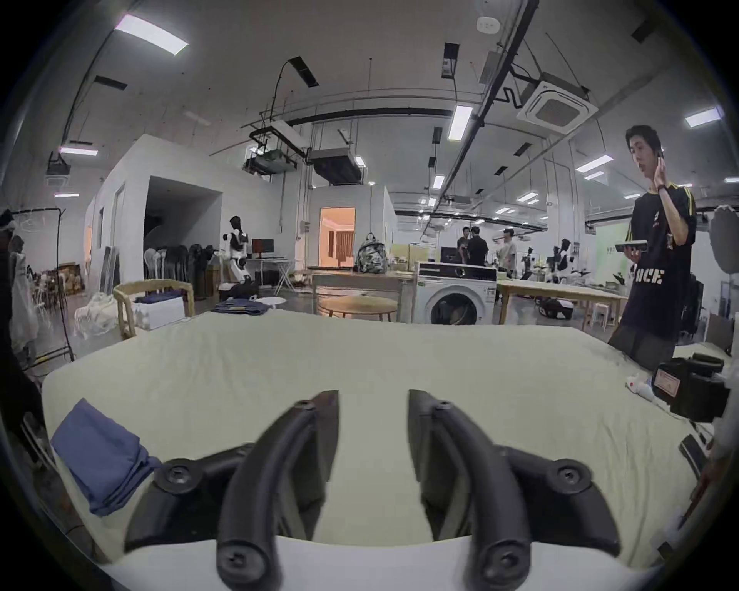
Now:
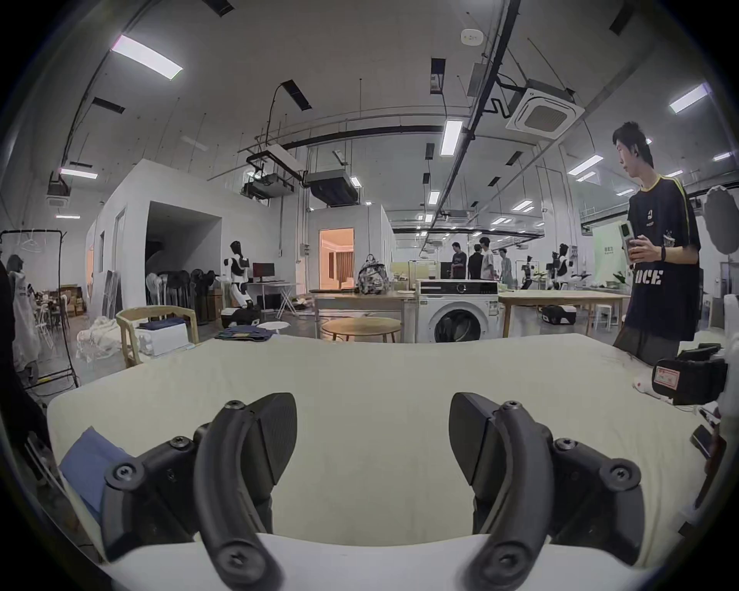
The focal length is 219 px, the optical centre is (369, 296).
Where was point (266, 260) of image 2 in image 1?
[265, 236]
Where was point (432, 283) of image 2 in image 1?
[431, 265]
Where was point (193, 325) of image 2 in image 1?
[190, 299]
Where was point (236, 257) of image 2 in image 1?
[235, 233]
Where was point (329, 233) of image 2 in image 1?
[330, 211]
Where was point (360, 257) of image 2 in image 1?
[361, 236]
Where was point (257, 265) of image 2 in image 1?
[256, 241]
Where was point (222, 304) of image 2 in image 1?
[220, 280]
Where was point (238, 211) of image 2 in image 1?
[239, 186]
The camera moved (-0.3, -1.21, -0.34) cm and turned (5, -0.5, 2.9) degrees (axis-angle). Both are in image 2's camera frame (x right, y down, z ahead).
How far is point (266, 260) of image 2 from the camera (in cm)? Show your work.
Same point in image 1: (265, 236)
Lens distortion: too large to triangulate
Depth by eye ≈ 566.0 cm
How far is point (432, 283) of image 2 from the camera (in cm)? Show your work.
Same point in image 1: (431, 265)
Lens distortion: small
Corrected for the turn = (431, 265) rotated by (-5, 0.5, -2.9) degrees = (431, 281)
Shift in y = 281 − 283 = -2 px, too small to triangulate
Depth by eye ≈ 146.7 cm
